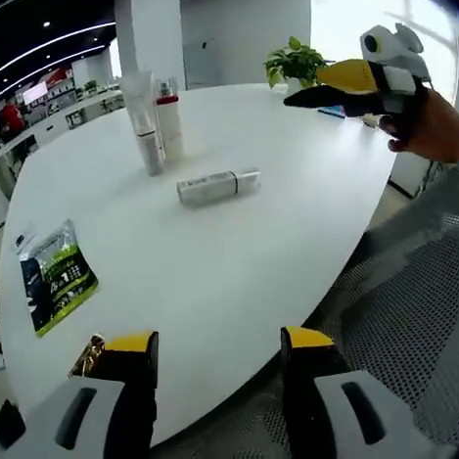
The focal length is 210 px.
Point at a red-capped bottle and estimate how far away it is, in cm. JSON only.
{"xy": [170, 124], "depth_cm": 31.9}
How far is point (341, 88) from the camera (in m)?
0.106
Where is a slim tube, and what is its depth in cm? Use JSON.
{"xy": [151, 151], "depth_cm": 31.3}
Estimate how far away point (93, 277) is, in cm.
20.8
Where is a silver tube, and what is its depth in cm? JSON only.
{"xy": [218, 187], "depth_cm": 27.8}
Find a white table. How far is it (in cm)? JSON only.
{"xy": [216, 284], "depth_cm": 20.3}
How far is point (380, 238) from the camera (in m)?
0.224
